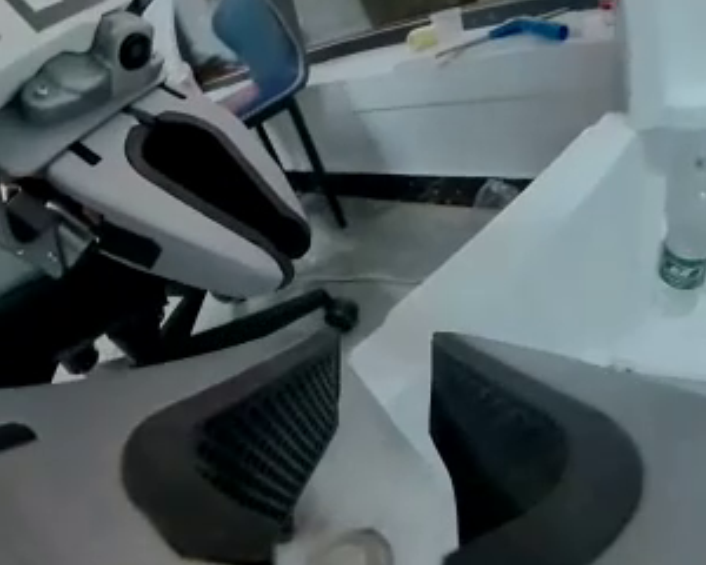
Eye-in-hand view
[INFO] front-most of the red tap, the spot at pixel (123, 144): No red tap visible.
[INFO] spatial distance the spot at pixel (238, 274) to the spot at pixel (74, 194): 0.067 metres.
[INFO] range the spot at pixel (650, 5) to the spot at pixel (587, 184): 0.139 metres.
